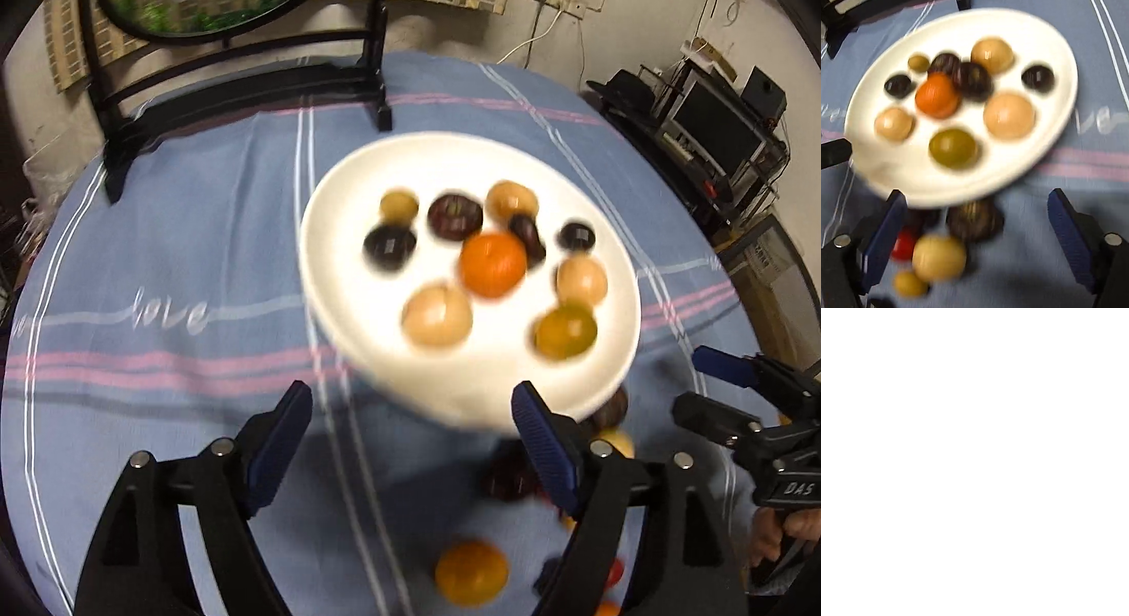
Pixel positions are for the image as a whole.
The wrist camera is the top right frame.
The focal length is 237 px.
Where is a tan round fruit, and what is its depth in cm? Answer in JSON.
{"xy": [939, 257], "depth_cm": 14.4}
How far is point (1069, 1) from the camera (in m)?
0.286
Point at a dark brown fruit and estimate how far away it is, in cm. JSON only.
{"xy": [976, 219], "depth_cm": 16.5}
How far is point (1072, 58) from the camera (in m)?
0.202
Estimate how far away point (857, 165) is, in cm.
20.7
